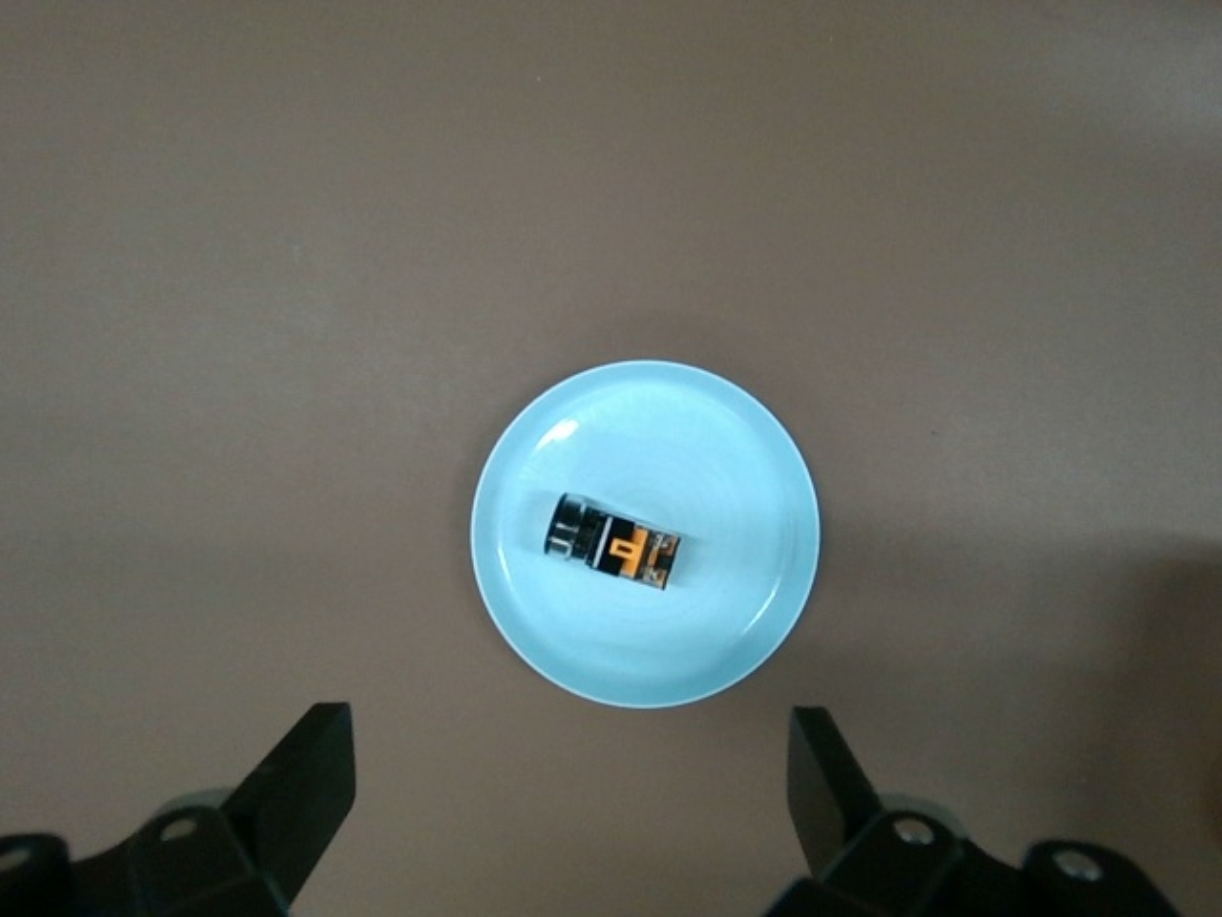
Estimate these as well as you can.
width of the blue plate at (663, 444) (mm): 185
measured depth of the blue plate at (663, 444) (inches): 16.0
